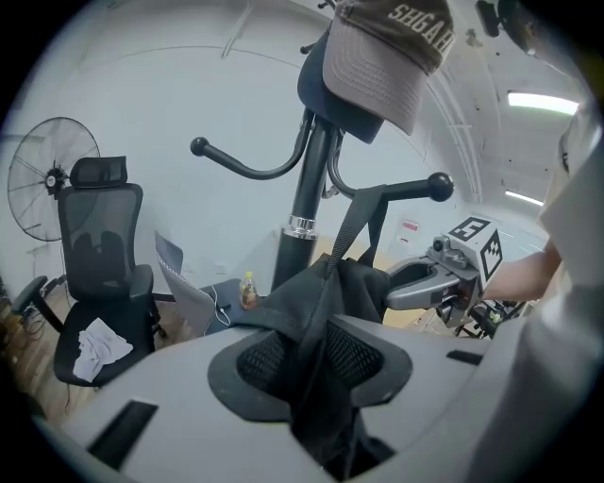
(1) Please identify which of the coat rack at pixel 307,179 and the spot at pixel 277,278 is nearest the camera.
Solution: The coat rack at pixel 307,179.
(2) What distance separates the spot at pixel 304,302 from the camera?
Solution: 9.9 cm.
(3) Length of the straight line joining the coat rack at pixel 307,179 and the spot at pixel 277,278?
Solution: 13.1 cm.
